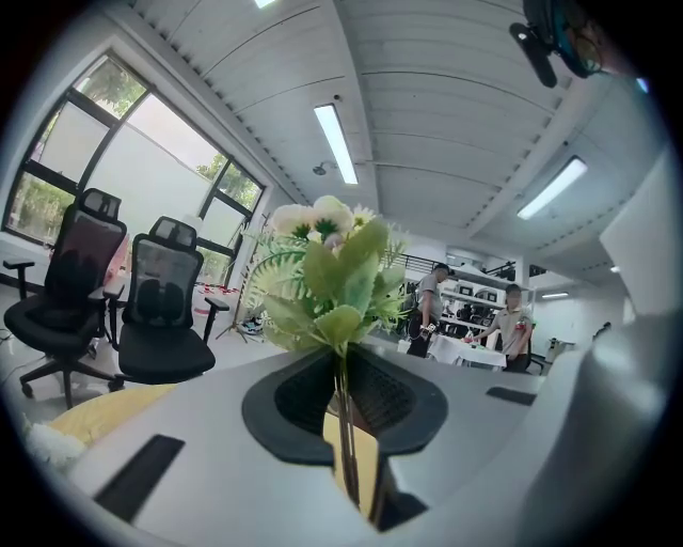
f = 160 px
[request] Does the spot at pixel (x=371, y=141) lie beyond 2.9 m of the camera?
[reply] no
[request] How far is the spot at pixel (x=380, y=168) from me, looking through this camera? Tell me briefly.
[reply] Somewhere near 2.19 m.
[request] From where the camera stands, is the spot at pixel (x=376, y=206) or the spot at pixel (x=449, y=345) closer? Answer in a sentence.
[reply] The spot at pixel (x=449, y=345) is in front.
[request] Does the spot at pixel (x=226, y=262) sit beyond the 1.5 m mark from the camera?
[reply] yes
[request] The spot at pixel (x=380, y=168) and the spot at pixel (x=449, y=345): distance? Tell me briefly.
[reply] approx 2.63 m
